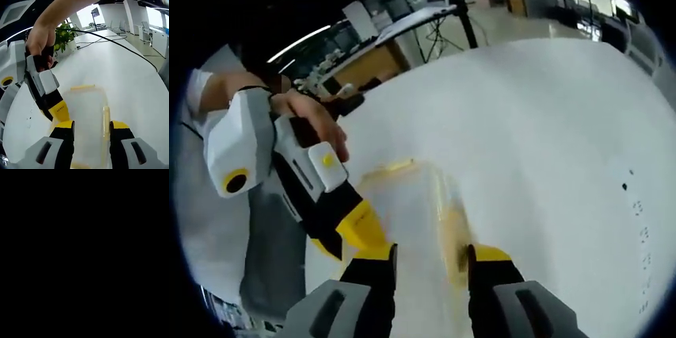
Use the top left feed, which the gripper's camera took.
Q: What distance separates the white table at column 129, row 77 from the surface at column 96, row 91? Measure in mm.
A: 129 mm.
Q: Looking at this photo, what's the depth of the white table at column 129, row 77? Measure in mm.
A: 233 mm.
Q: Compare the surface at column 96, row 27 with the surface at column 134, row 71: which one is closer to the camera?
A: The surface at column 134, row 71.
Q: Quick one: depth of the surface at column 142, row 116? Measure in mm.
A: 133 mm.
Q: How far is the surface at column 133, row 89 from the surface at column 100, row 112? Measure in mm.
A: 127 mm.
